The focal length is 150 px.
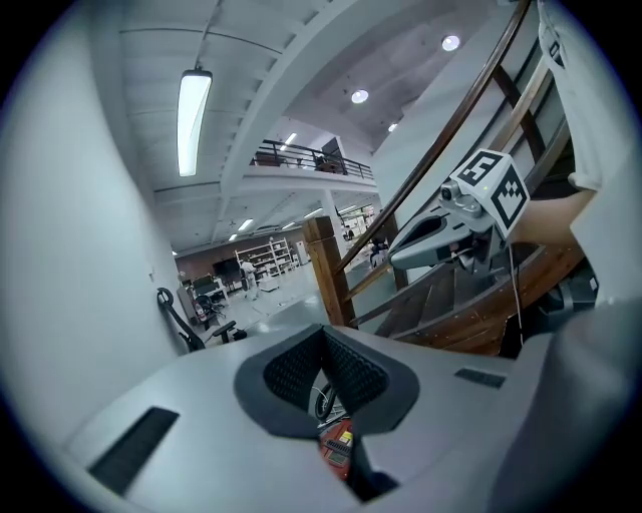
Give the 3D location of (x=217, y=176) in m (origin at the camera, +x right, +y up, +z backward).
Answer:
(-1.691, 1.253, -2.026)

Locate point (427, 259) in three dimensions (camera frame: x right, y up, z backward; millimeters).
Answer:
(126, -6, -157)

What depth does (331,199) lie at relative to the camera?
4.01 meters

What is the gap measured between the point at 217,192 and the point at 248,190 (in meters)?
0.56

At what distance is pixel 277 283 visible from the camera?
219.50 inches

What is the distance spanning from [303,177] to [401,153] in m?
2.31

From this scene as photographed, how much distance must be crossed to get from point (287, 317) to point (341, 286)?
195.0 cm

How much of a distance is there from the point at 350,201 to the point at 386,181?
3.62 metres

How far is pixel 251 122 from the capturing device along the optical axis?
3.559 ft

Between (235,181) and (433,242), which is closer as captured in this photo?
(433,242)

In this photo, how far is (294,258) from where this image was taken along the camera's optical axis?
20.299 feet

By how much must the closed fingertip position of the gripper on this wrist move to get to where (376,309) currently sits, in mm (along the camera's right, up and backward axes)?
(338, -294, -771)

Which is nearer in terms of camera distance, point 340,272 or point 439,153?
point 439,153

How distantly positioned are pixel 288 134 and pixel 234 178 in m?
3.73

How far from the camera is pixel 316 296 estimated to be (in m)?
3.31

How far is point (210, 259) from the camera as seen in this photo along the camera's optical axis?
16.236 ft

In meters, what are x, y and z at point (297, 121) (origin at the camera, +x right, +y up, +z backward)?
(-0.748, 4.181, -3.859)

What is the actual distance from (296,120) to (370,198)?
12.925 ft

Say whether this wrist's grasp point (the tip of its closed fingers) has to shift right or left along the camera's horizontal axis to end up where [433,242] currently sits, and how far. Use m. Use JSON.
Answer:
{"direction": "right", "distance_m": 0.123}

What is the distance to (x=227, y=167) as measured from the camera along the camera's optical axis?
1.78 m

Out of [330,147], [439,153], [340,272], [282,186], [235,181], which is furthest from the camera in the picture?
[330,147]

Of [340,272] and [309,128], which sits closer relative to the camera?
[340,272]

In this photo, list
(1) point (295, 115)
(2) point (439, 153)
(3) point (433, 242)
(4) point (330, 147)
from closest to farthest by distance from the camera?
(3) point (433, 242), (2) point (439, 153), (1) point (295, 115), (4) point (330, 147)

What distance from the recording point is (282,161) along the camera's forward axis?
3.19 m

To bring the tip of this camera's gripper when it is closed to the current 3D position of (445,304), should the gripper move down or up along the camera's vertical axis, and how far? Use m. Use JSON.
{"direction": "down", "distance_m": 0.282}

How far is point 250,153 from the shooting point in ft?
5.11

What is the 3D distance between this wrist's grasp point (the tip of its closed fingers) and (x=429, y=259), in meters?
0.14
